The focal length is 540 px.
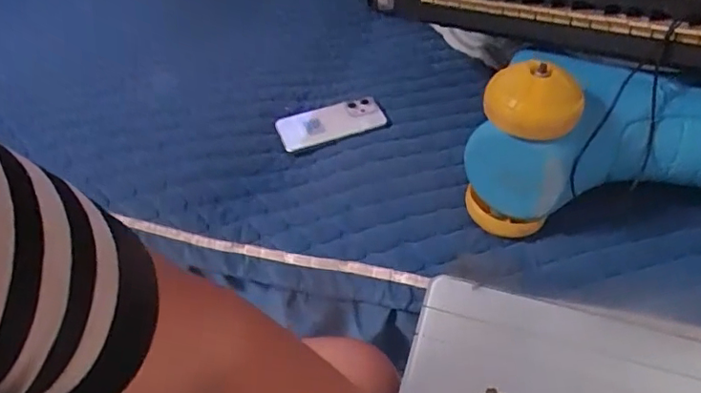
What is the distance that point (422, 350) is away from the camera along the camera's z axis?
54.7cm

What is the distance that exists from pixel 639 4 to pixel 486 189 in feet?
0.992

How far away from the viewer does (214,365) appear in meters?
0.311

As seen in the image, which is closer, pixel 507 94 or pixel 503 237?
pixel 507 94

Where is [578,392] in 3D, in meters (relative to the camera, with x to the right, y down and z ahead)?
(0.213, 0.184, 0.505)

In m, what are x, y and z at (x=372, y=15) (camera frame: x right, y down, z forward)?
(0.043, -0.347, 1.032)

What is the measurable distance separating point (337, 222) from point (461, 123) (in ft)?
0.891

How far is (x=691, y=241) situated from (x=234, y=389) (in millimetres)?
576

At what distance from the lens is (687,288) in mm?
607

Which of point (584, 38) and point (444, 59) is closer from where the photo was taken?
point (584, 38)

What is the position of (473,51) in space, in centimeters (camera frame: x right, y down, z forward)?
(21.1, -25.0, 92.5)

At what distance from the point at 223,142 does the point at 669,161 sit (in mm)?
592

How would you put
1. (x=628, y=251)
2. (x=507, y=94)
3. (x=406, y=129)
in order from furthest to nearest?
(x=406, y=129)
(x=628, y=251)
(x=507, y=94)

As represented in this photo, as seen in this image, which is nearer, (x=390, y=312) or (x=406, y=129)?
(x=390, y=312)

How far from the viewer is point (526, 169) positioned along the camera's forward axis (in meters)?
0.586

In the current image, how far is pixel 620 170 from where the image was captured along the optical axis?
0.598 metres

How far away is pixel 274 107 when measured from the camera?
0.850 metres

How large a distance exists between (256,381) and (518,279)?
0.402m

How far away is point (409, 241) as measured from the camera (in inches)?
26.27

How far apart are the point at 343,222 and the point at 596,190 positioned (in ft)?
1.031

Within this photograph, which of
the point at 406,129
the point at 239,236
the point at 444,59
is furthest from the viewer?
the point at 444,59

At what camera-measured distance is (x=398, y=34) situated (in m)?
0.970

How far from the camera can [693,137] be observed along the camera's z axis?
594mm
